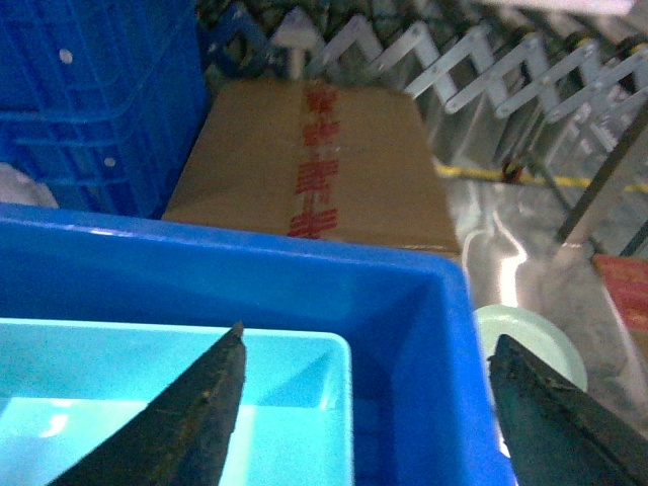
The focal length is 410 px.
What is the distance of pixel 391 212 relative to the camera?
0.59 meters

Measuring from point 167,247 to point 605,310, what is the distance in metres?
0.77

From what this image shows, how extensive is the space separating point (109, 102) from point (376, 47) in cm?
59.5

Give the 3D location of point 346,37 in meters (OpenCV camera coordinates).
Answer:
(0.037, -0.430, 0.815)

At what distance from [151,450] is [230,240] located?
19.5 cm

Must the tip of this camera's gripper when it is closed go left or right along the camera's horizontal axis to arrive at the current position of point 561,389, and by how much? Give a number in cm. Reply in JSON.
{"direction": "right", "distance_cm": 3.6}

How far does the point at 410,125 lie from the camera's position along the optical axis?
2.484 feet

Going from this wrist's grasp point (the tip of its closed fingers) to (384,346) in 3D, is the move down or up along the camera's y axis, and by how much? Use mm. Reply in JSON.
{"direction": "down", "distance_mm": 47}

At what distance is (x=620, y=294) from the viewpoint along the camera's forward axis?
840mm

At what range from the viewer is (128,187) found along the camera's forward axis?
475 millimetres

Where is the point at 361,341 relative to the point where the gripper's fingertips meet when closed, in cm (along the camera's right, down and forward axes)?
(1.5, 4.3, 19.4)

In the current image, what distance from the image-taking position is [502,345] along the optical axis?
0.311ft

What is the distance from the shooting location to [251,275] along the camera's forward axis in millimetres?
261

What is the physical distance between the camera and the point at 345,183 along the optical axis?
62.9cm

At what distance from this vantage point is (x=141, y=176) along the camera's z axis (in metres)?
0.50

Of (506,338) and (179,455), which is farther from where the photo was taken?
(506,338)

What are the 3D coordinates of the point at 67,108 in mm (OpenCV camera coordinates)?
(-253, -139, 395)

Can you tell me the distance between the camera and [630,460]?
0.206 ft

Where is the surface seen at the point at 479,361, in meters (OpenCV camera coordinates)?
(0.078, 0.057, 0.209)

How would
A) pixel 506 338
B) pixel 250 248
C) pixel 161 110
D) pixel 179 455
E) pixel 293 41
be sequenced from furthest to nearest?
pixel 293 41 > pixel 161 110 > pixel 250 248 > pixel 506 338 > pixel 179 455

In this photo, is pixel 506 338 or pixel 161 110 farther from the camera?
pixel 161 110

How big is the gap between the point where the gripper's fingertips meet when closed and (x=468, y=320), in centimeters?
14.4

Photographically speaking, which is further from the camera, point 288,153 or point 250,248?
point 288,153

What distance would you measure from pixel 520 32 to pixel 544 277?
0.50m

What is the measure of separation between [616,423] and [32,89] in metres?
0.48

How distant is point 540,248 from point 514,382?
2.764 ft

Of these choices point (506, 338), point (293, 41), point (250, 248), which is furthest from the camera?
point (293, 41)
